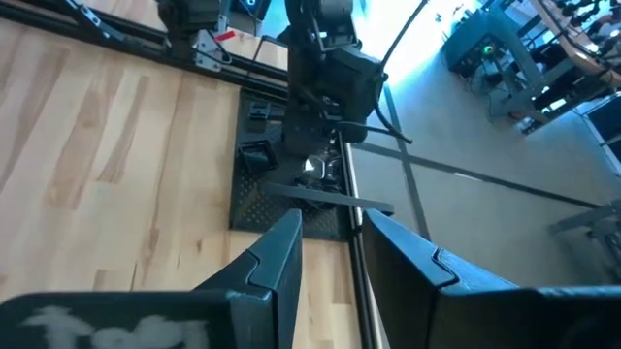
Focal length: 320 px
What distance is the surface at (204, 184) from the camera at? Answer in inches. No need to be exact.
21 in

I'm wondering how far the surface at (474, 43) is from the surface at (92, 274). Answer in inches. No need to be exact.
144 in

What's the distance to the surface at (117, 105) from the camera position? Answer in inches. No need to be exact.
21 in

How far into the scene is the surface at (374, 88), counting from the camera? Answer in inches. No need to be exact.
15 in

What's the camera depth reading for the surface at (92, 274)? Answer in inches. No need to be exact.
16 in

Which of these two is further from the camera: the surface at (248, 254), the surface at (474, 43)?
the surface at (474, 43)

